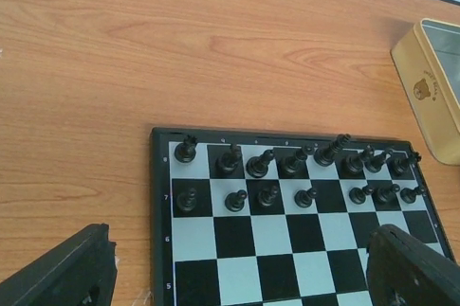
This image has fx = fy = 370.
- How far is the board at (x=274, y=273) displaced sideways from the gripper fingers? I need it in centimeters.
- Right by 2.6 centimeters.
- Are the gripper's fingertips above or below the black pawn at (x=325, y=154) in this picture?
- Below.
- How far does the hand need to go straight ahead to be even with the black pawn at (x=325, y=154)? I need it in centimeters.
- Around 22.5 centimeters.
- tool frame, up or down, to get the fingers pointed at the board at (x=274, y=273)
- Down.
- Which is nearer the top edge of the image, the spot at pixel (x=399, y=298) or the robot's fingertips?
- The robot's fingertips.
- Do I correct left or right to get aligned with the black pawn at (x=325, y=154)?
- Right.
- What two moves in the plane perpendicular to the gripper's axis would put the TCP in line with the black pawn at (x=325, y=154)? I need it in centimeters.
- Right by 7.8 centimeters / down by 10.7 centimeters.
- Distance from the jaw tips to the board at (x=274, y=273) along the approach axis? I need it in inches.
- Around 5.3 inches.
